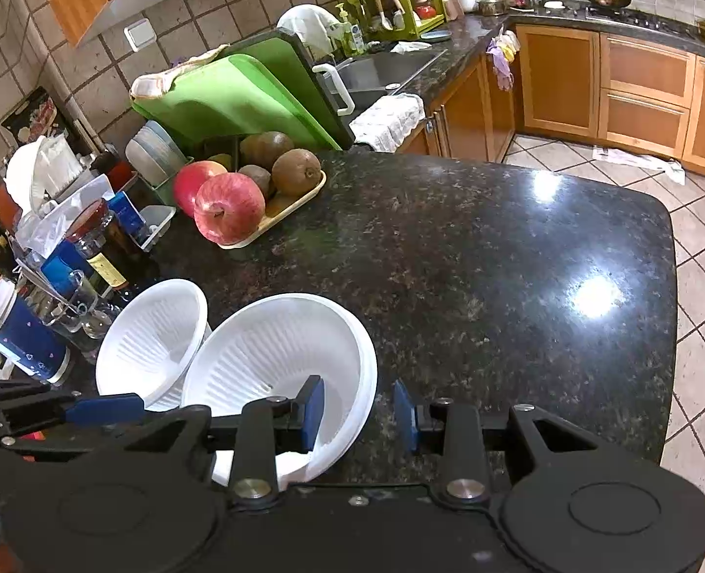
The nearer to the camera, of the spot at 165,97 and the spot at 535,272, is the spot at 535,272.
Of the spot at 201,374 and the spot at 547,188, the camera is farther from the spot at 547,188.
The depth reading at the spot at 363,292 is 28.3 cm.
